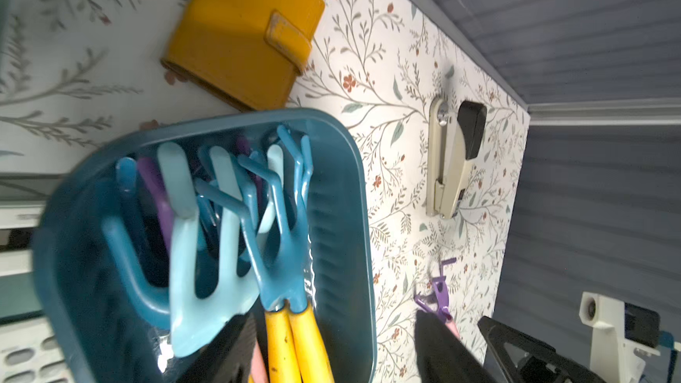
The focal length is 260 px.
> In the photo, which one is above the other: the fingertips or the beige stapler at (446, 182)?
the beige stapler at (446, 182)
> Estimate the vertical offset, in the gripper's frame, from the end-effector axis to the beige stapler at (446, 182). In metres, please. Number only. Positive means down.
0.072
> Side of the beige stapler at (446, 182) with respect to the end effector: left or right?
right
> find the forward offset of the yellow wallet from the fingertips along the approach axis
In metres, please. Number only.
0.120
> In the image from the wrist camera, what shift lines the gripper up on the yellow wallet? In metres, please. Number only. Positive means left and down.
[0.057, -0.083]
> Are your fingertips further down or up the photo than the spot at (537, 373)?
up
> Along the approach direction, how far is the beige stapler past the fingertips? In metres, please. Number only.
0.241
